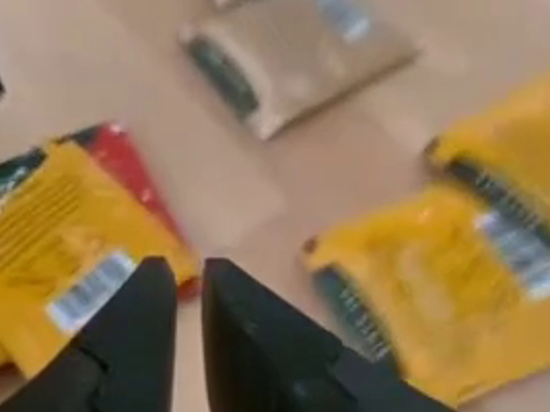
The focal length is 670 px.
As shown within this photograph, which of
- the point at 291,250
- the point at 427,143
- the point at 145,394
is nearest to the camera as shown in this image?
the point at 145,394

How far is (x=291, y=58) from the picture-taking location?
0.889 feet

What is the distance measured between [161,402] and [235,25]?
233 millimetres

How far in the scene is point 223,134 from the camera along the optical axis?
0.845ft

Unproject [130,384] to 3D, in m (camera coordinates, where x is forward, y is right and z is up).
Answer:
(0.065, -0.014, -0.018)

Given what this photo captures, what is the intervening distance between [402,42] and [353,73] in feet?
0.082

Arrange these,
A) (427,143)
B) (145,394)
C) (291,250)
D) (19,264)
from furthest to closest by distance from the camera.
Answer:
(427,143) > (291,250) > (19,264) > (145,394)

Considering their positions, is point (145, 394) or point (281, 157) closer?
point (145, 394)

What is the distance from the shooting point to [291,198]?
0.246 m

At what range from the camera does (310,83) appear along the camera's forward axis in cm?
26.6

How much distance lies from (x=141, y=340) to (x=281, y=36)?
218 mm

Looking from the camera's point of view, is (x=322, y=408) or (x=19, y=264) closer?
(x=322, y=408)

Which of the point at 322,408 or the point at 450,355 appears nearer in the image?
the point at 322,408

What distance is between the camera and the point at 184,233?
0.236 metres

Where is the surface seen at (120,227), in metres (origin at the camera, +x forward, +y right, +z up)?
(0.222, -0.052, -0.007)

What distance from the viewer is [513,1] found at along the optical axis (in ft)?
0.970

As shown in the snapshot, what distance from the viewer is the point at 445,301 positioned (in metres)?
0.222

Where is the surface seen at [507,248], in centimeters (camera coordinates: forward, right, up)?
(23.2, 7.1, -1.3)

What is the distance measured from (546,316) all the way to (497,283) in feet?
0.052

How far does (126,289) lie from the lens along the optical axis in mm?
90

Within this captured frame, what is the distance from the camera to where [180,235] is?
0.766ft

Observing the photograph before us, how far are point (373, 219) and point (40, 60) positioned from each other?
5.92 inches

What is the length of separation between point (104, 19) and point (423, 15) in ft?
0.436
